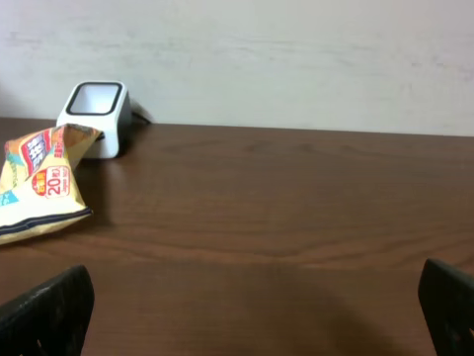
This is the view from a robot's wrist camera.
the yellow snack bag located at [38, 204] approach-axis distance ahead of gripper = 7.6 inches
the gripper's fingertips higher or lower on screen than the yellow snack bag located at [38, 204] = Lower
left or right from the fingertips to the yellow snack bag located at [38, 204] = Left
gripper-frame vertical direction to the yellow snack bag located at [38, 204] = Down
